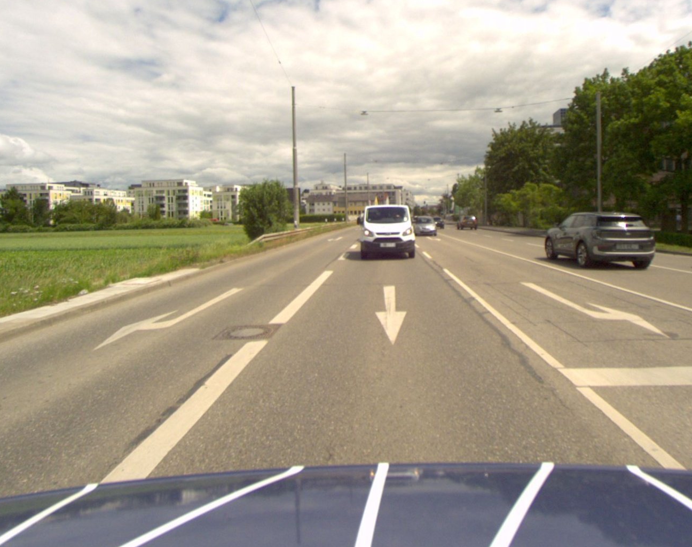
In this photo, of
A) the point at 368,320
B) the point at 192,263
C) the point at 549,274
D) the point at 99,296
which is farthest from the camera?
the point at 192,263

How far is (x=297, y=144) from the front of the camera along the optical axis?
1345 inches

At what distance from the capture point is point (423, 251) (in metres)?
21.7

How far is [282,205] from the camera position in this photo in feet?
90.5

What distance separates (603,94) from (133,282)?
116 feet

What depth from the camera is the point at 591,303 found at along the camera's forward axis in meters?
8.59

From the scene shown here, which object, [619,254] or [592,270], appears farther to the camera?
[592,270]

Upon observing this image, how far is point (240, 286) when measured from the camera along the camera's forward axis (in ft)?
39.7

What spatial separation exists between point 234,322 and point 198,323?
21.9 inches

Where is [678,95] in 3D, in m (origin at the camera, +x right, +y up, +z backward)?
(19.48, 10.28, -25.93)

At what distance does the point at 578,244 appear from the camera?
44.4ft

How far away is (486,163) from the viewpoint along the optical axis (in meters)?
73.7

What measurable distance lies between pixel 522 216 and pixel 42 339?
200 feet

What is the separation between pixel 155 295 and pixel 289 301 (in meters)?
3.08

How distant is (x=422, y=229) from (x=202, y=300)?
28.4 metres

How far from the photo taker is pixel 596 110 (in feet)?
109

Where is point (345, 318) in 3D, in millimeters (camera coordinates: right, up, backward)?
(37, -715, -8117)

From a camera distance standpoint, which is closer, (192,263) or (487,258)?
(192,263)

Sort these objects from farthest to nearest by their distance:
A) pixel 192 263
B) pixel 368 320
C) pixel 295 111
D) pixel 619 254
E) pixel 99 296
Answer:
pixel 295 111 > pixel 192 263 > pixel 619 254 > pixel 99 296 > pixel 368 320

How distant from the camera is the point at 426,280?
12.2m

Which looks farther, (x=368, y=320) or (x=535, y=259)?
(x=535, y=259)

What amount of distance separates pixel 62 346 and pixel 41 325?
102 centimetres

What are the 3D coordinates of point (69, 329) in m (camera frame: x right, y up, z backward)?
(-4.17, -0.82, -7.93)
